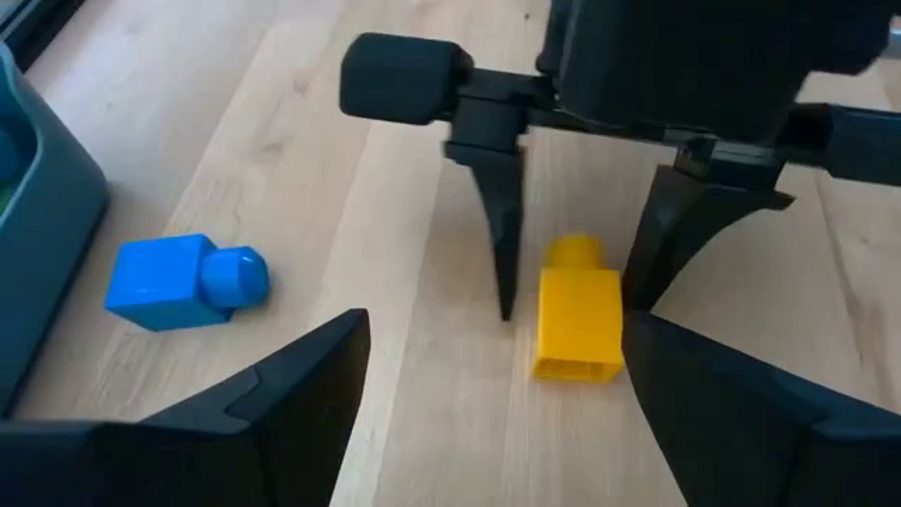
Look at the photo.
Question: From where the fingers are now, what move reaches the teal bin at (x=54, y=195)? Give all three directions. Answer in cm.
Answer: left by 19.6 centimeters; up by 1.2 centimeters; forward by 10.9 centimeters

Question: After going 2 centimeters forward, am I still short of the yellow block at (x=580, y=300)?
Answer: yes

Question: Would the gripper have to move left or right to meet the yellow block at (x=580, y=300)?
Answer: right

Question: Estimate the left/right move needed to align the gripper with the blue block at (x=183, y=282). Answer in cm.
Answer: left by 12.3 centimeters

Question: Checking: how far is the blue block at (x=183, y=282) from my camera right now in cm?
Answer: around 18.9 centimeters

